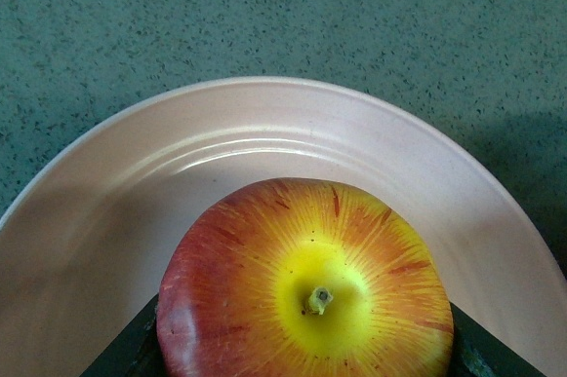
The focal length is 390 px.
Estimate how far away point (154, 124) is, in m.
0.143
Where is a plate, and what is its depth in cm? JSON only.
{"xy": [73, 260], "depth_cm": 13.3}
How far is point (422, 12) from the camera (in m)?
0.223
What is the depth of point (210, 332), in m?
0.072
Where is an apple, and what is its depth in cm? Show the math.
Position in the image: (305, 328)
Edge pixels: (158, 310), (449, 310)
Apparent span = 449 - 158 = 291 px
True span ≈ 5.9 cm
Distance = focal length × true span / apparent span = 390 × 5.9 / 291 = 7.9 cm
